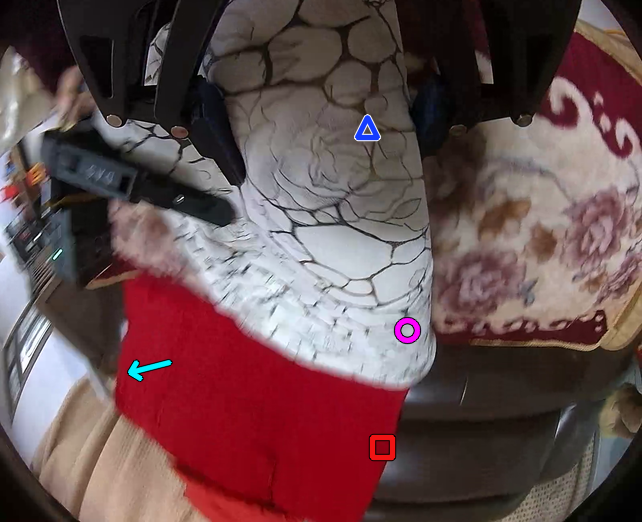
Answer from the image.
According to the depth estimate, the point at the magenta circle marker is 18 centimeters from the camera.
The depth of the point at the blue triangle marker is 8 centimeters.
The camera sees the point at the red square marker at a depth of 35 centimeters.
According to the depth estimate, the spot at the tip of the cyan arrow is 55 centimeters from the camera.
